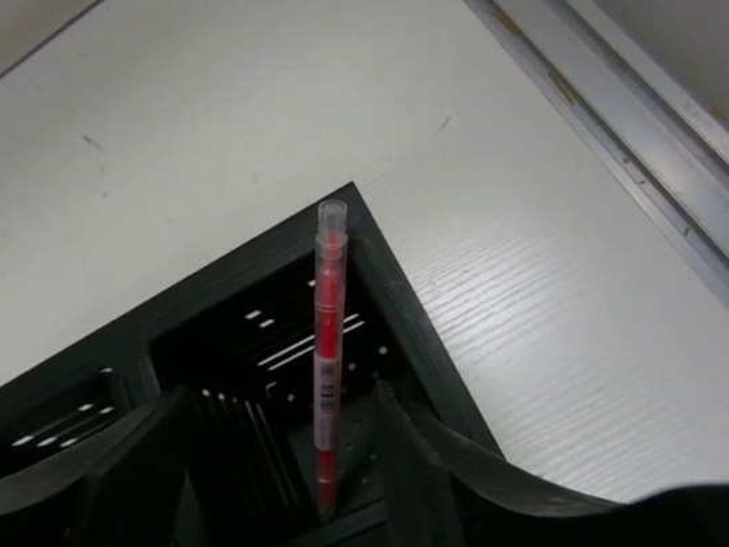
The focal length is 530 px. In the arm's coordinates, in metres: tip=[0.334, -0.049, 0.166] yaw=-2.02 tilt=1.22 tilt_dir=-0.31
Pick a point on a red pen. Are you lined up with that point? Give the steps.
Red pen: at (330, 349)
Where the gripper would land if lowered straight down: (310, 409)
Error right in the image ≈ 0.011 m
Error up in the image ≈ 0.015 m
Image right, in the arm's axes = (cos(yaw), sin(yaw)) = (cos(-2.02), sin(-2.02)) = (-0.434, -0.901)
Image up, in the arm's axes = (-sin(yaw), cos(yaw)) = (0.901, -0.434)
Move = error right · image right + error up · image up = 0.011 · (-0.434, -0.901) + 0.015 · (0.901, -0.434) = (0.009, -0.016) m
Target = tip + move = (0.334, -0.049) + (0.009, -0.016) = (0.343, -0.065) m
Distance to move = √(0.009² + (-0.016)²) = 0.018 m
Lined up (within 0.02 m)? 0.018 < 0.02, so yes
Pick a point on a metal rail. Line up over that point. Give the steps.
Metal rail: at (621, 94)
Where the gripper would land if lowered straight down: (310, 409)
Error right in the image ≈ 0.142 m
Error up in the image ≈ 0.183 m
Image right, in the arm's axes = (cos(yaw), sin(yaw)) = (cos(-2.02), sin(-2.02)) = (-0.434, -0.901)
Image up, in the arm's axes = (-sin(yaw), cos(yaw)) = (0.901, -0.434)
Move = error right · image right + error up · image up = 0.142 · (-0.434, -0.901) + 0.183 · (0.901, -0.434) = (0.103, -0.207) m
Target = tip + move = (0.334, -0.049) + (0.103, -0.207) = (0.437, -0.256) m
Distance to move = √(0.103² + (-0.207)²) = 0.231 m
Lined up to begin with (within 0.02 m)? 0.231 ≥ 0.02, so no
